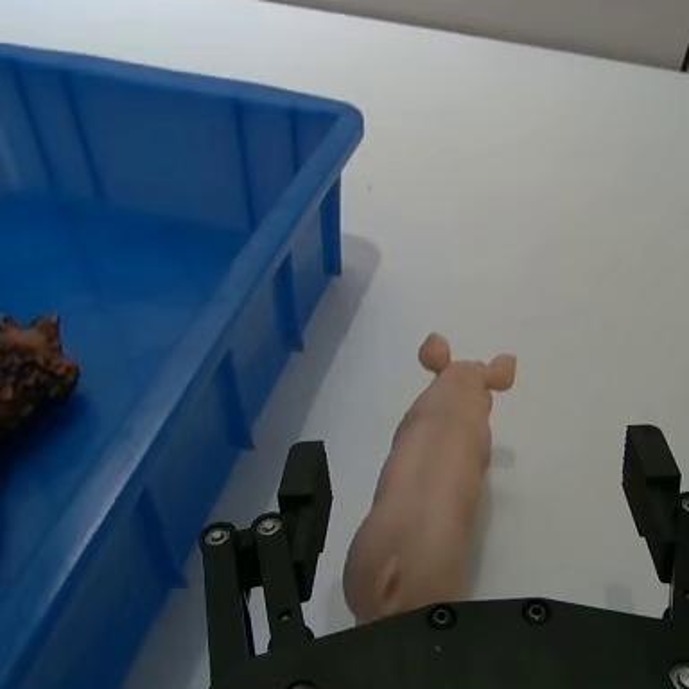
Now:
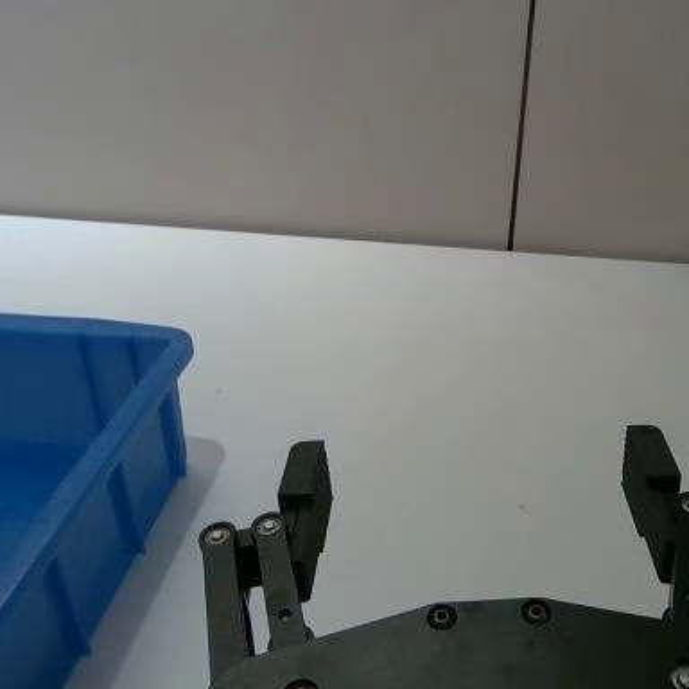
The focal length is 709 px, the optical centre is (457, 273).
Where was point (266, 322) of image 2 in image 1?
[415, 120]
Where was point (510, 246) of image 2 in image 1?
[686, 66]
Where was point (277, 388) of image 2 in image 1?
[431, 193]
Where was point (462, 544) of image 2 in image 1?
[649, 390]
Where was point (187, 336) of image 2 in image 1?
[358, 114]
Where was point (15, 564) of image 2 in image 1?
[192, 345]
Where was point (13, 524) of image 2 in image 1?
[160, 302]
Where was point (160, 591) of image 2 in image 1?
[319, 394]
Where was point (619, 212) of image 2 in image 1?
out of view
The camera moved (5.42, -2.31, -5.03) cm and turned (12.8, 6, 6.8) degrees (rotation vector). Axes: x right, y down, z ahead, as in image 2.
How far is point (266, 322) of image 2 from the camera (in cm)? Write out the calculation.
In image 1: (415, 120)
Lens distortion: small
Without the rotation = (415, 120) rotated by (-12.8, -6, -6.8) degrees = (333, 290)
Parallax in x = 333 − 266 = 67 px
Pixels from centre = 333 − 457 = -124 px
Depth = (focal length × move right − pixels from centre × move ahead) / parallax = (709 × 5.42 − (-124) × (-5.03)) / 67 = (3842.78 − 623.72) / 67 = 3219.06 / 67 = 48.0 cm
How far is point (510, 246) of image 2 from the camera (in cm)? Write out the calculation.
In image 1: (686, 66)
Lens distortion: small
Without the rotation = (686, 66) rotated by (-12.8, -6, -6.8) degrees = (584, 213)
Parallax in x = 584 − 510 = 74 px
Pixels from centre = 584 − 457 = 127 px
Depth = (focal length × move right − pixels from centre × move ahead) / parallax = (709 × 5.42 − 127 × (-5.03)) / 74 = (3842.78 − (-638.81)) / 74 = 4481.59 / 74 = 60.6 cm
